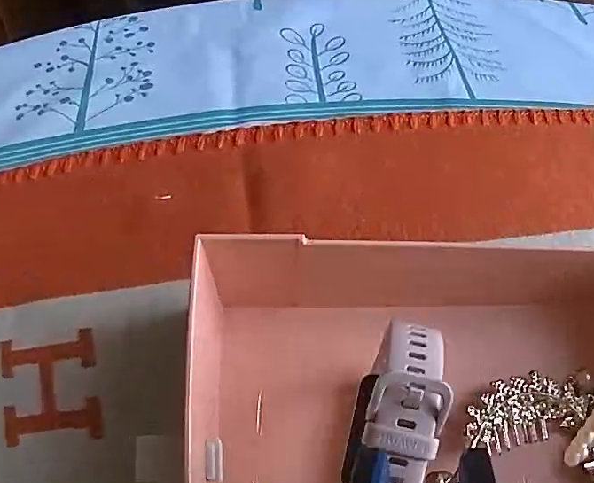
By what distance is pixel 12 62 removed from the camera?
1.011ft

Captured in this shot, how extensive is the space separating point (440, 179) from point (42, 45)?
0.873 ft

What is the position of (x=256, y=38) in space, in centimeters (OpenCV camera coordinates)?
(-2.8, -11.9, 30.7)

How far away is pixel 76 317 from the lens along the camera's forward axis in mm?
214

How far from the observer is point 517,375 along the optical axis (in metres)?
0.195

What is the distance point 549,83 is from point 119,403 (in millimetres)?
283

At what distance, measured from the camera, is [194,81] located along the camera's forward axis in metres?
0.287

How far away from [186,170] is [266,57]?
0.292 feet

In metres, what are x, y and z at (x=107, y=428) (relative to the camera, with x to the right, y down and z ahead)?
(-0.075, 0.067, 0.190)

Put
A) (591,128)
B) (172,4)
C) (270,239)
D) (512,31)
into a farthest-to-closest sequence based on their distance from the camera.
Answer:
1. (172,4)
2. (512,31)
3. (591,128)
4. (270,239)

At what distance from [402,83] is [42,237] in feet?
0.651

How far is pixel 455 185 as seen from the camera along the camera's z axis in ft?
0.812

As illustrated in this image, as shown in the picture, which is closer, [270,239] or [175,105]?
[270,239]

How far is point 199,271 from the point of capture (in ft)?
0.561

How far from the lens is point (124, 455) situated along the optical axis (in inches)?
7.29

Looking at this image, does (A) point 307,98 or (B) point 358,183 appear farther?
(A) point 307,98

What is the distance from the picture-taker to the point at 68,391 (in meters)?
0.198

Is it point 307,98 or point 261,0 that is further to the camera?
point 261,0

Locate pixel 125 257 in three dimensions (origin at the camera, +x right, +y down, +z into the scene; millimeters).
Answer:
(-75, 5, 229)

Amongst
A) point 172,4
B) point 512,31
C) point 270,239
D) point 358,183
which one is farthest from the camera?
point 172,4

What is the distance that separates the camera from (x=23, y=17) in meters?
0.944

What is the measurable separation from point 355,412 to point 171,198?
0.415 ft

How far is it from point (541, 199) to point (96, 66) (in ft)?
0.846
